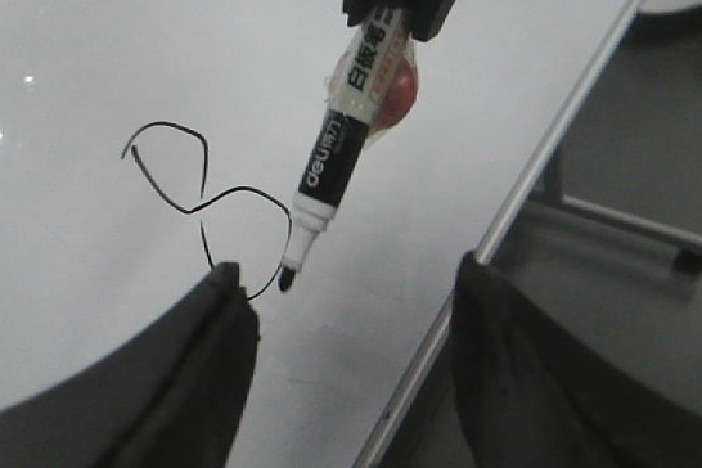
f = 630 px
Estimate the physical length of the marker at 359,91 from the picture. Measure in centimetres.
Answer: The estimated length of the marker at 359,91 is 8.7 cm.
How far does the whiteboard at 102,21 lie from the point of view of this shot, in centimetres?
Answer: From the viewpoint of this photo, the whiteboard at 102,21 is 36.9 cm away.
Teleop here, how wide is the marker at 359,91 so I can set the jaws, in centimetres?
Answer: The physical width of the marker at 359,91 comes out to 1.4 cm.
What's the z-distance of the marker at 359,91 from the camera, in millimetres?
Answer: The range from the camera to the marker at 359,91 is 195 mm.
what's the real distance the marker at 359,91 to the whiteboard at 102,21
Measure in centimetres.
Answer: In the real scene, the marker at 359,91 and the whiteboard at 102,21 are separated by 23.7 cm, point to point.
